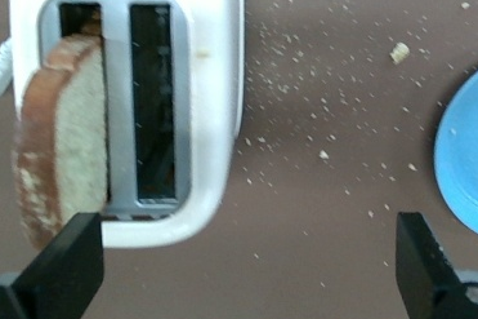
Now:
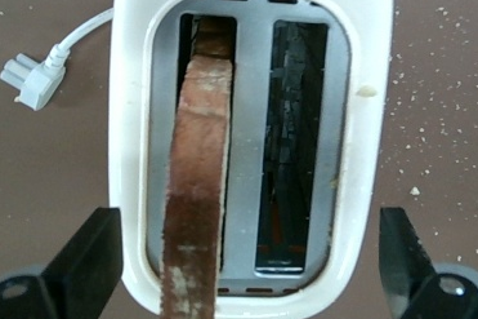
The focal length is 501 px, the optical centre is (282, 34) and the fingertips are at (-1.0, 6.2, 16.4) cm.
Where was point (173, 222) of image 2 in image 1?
[20, 138]
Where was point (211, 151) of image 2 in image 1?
[50, 91]
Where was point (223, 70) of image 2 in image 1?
[84, 41]
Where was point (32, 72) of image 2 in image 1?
out of view
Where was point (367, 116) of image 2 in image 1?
[207, 73]
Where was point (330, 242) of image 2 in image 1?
[190, 175]
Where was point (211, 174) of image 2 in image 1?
[47, 105]
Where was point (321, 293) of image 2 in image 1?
[190, 218]
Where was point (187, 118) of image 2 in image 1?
[43, 72]
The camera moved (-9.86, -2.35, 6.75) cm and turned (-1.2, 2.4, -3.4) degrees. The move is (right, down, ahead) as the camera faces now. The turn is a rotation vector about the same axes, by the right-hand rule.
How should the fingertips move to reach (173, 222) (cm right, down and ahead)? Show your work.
Match in image 1: (20, 138)
Lens distortion: small
With the camera's turn undone = (20, 138) rotated by (1.2, -2.4, 3.4) degrees = (-12, 113)
Parallax in x = -12 − 173 = -185 px
Pixels from centre = -12 − 282 = -294 px
Depth = (focal length × move right − pixels from centre × move ahead) ÷ parallax = (501 × (-9.86) − (-294) × 6.75) ÷ (-185) = (-4939.86 − (-1984.5)) ÷ (-185) = -2955.36 ÷ (-185) = 16.0 cm
Right of the camera = (x − centre x) × depth ÷ focal length = (173 − 282) × 16.0 ÷ 501 = -3.5 cm
Down from the camera = (y − centre y) × depth ÷ focal length = (222 − 34) × 16.0 ÷ 501 = 6.0 cm
From the fingertips = (right, down, depth) − fingertips = (-3.5, 6.0, 16.0) − (-1.0, 6.2, 16.4) = (-2.5, -0.2, -0.4) cm
If I closed now, would that point be between the fingertips? maybe
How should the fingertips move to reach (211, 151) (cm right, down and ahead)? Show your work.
Match in image 1: (50, 91)
Lens distortion: small
With the camera's turn undone = (50, 91) rotated by (1.2, -2.4, 3.4) degrees = (22, 67)
Parallax in x = 22 − 211 = -189 px
Pixels from centre = 22 − 282 = -260 px
Depth = (focal length × move right − pixels from centre × move ahead) ÷ parallax = (501 × (-9.86) − (-260) × 6.75) ÷ (-189) = (-4939.86 − (-1755)) ÷ (-189) = -3184.86 ÷ (-189) = 16.9 cm
Right of the camera = (x − centre x) × depth ÷ focal length = (211 − 282) × 16.9 ÷ 501 = -2.4 cm
Down from the camera = (y − centre y) × depth ÷ focal length = (151 − 34) × 16.9 ÷ 501 = 3.9 cm
From the fingertips = (right, down, depth) − fingertips = (-2.4, 3.9, 16.9) − (-1.0, 6.2, 16.4) = (-1.4, -2.3, 0.5) cm
If I closed now, would that point be between the fingertips? no
